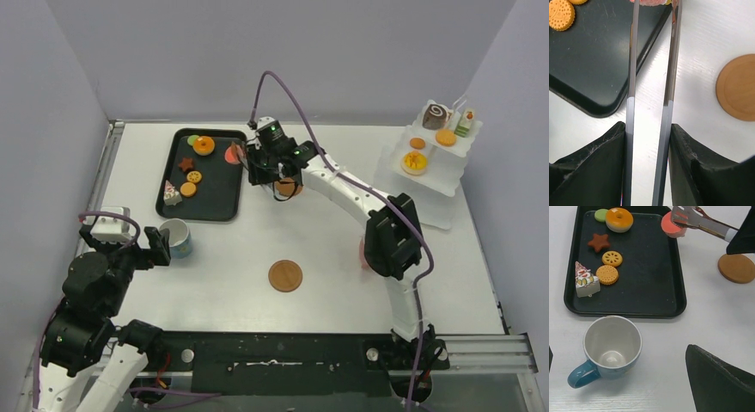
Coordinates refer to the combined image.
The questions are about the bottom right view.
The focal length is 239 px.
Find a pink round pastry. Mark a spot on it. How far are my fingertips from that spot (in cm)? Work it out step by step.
Where the fingertips would meet: at (619, 348), depth ≈ 14.9 cm
Pink round pastry: at (669, 226), depth ≈ 48.8 cm
Ahead = object depth - fingertip depth = 48.8 - 14.9 = 33.9 cm
Right of the fingertips ≈ 9.3 cm
Down from the fingertips ≈ -21.3 cm
Straight-line distance = sqrt(ahead^2 + right^2 + down^2) = sqrt(33.9^2 + 9.3^2 + (-21.3)^2) = 41.1 cm
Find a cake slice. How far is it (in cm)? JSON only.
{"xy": [585, 281], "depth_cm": 45.8}
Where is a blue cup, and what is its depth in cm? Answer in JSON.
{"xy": [612, 348], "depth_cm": 41.1}
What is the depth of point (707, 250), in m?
0.58
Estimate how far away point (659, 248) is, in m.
0.57
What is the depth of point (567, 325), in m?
0.45
